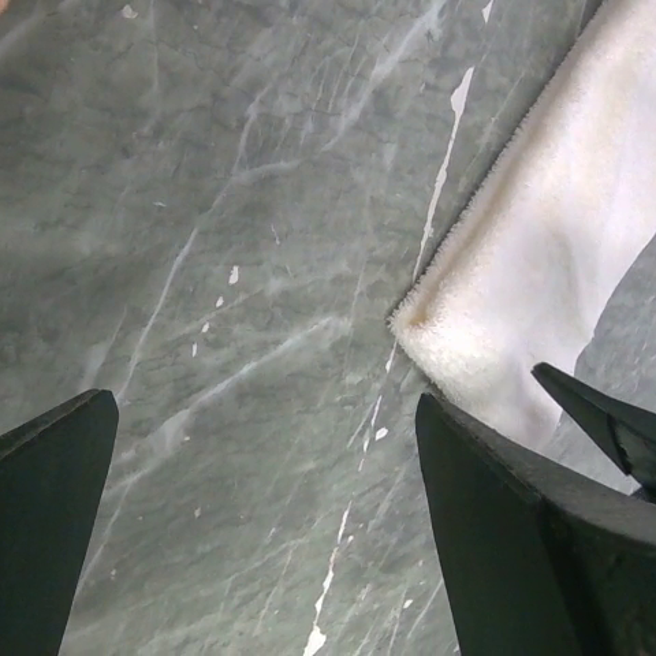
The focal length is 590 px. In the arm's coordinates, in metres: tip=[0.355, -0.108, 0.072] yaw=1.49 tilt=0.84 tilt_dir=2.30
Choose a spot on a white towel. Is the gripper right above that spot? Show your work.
White towel: pixel (585, 183)
Where the gripper would land: (147, 331)
Offset right in the image ≈ 0.246 m
Offset up in the image ≈ 0.043 m
Image right, in the arm's axes = (cos(yaw), sin(yaw)) = (cos(1.49), sin(1.49)) = (0.081, 0.997)
Image up, in the arm's axes = (-sin(yaw), cos(yaw)) = (-0.997, 0.081)
Move = offset right × image right + offset up × image up = 0.246 × (0.081, 0.997) + 0.043 × (-0.997, 0.081) = (-0.023, 0.249) m
New position = tip + move = (0.355, -0.108) + (-0.023, 0.249) = (0.332, 0.141) m
Length of the move = √((-0.023)² + 0.249²) = 0.250 m
Lined up (within 0.02 m)? 0.250 ≥ 0.02, so no
